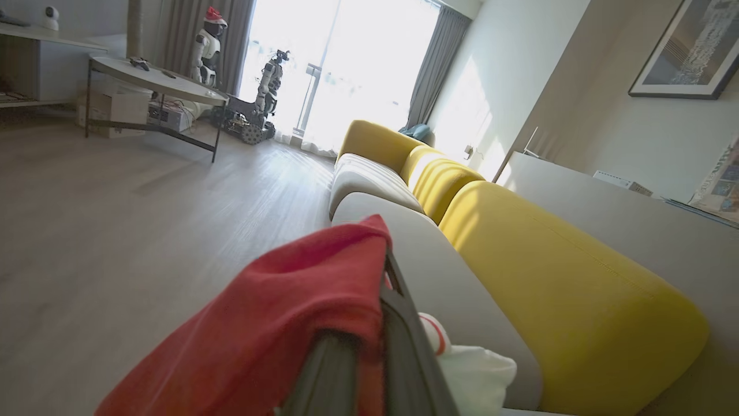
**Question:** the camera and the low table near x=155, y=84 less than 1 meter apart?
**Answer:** No.

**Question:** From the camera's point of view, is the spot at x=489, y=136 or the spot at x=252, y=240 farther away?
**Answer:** The spot at x=489, y=136.

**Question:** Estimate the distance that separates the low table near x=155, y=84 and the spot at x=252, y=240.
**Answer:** 1.15 meters.

